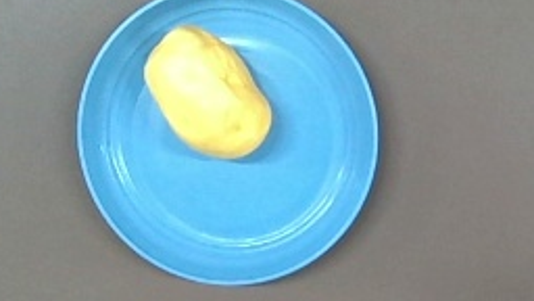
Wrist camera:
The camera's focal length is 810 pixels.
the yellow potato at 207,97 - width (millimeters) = 61
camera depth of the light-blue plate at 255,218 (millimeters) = 561
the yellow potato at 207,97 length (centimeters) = 9
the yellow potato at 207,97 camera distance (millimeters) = 504
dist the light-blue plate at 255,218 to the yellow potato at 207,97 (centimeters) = 10
